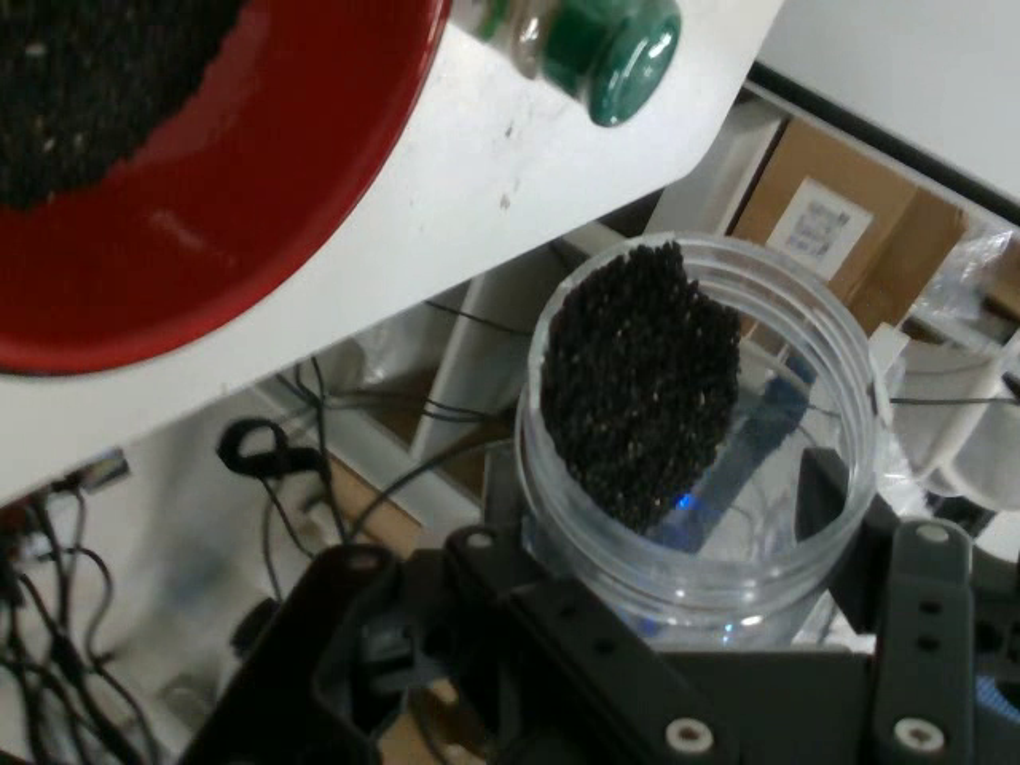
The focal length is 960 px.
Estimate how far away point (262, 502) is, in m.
1.66
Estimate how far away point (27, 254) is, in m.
0.22
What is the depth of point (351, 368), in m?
1.61
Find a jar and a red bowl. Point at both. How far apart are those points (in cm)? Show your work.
Jar: pixel (678, 601), depth ≈ 15.5 cm
Red bowl: pixel (139, 262), depth ≈ 23.8 cm
Offset in the image plane ≈ 13.4 cm
Depth offset = 23.8 - 15.5 = 8.3 cm
Distance = √(offset in the image plane² + depth offset²) = √(13.4² + 8.3²) = 15.8 cm
